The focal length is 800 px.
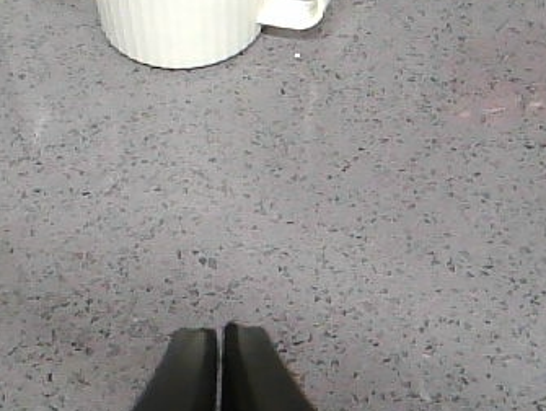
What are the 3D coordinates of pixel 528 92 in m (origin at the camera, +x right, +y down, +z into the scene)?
(0.105, -0.047, 0.339)

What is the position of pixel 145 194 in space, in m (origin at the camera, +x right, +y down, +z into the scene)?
(-0.047, -0.004, 0.297)

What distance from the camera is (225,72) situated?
342mm

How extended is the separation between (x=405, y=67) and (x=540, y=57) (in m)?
0.059

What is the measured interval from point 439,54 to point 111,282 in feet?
0.584

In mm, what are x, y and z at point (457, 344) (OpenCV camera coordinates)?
(57, 44, 258)

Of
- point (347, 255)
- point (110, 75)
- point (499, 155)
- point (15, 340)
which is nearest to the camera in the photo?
point (15, 340)

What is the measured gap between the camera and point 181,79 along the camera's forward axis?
0.339 metres

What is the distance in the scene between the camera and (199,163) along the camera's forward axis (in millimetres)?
308

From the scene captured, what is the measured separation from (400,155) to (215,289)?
9.4 centimetres

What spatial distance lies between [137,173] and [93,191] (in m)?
0.018

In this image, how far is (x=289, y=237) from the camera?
0.936 ft

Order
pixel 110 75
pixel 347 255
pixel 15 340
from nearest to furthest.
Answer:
pixel 15 340
pixel 347 255
pixel 110 75

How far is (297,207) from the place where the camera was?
0.295 metres

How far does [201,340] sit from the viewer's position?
107 millimetres

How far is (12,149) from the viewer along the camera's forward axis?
1.017 feet

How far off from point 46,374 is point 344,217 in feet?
0.382

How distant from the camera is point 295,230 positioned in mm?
287

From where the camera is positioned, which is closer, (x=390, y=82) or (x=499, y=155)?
(x=499, y=155)

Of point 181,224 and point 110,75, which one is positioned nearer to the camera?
point 181,224

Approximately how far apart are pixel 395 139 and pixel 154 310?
0.120 m

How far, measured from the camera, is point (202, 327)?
0.850ft

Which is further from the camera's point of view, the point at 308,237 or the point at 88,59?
the point at 88,59
